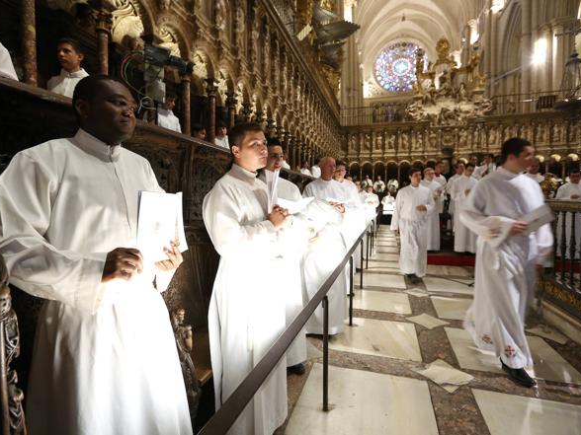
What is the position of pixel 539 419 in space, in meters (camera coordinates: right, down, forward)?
(1.60, 1.31, 2.21)

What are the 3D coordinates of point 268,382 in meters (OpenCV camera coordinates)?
(-0.13, 0.96, 1.94)

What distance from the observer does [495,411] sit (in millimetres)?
2286

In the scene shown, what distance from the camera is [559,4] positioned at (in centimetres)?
1515

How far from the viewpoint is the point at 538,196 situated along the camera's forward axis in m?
2.91

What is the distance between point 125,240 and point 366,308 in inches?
146

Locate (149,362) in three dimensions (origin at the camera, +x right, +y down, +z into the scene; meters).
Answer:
(-0.55, 0.57, 1.29)

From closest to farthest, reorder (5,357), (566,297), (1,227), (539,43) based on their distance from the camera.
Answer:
(5,357), (1,227), (566,297), (539,43)

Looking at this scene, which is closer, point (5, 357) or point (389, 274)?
point (5, 357)

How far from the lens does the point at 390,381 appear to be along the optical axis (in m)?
2.67

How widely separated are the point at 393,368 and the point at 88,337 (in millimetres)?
2485

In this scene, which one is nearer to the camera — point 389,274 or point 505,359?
point 505,359

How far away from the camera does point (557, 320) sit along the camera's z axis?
3.79 meters

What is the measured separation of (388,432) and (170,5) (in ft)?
17.0

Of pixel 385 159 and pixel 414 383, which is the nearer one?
pixel 414 383

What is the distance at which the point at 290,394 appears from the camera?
2.52 meters

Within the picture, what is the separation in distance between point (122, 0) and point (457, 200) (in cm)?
802

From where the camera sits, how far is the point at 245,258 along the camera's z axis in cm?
207

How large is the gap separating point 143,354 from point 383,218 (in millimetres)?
17508

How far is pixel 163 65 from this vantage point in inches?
109

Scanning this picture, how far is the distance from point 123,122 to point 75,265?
0.59 m

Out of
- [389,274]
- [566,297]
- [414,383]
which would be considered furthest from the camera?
[389,274]

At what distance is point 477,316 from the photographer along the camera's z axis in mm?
3147
